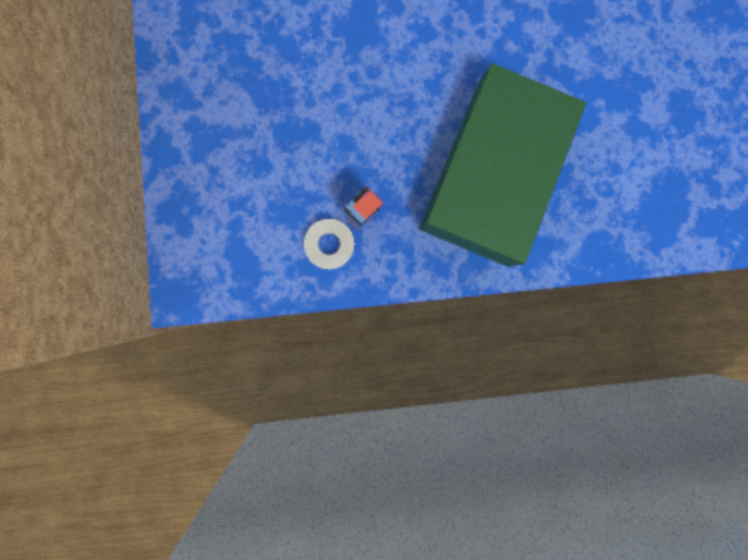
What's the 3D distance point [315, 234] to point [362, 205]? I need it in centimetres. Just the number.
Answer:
10.2
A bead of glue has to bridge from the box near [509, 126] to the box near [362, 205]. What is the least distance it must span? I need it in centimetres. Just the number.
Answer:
6.3
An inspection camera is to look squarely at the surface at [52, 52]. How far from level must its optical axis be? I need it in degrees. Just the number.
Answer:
0
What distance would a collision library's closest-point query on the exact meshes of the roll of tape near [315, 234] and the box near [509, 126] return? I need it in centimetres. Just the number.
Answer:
9.6
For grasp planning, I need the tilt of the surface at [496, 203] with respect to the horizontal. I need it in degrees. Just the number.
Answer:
0
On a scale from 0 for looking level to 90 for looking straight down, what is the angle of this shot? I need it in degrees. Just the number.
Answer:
86
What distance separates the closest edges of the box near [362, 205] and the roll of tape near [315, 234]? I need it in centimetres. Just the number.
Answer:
0.9
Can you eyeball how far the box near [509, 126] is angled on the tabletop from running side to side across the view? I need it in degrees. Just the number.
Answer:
67
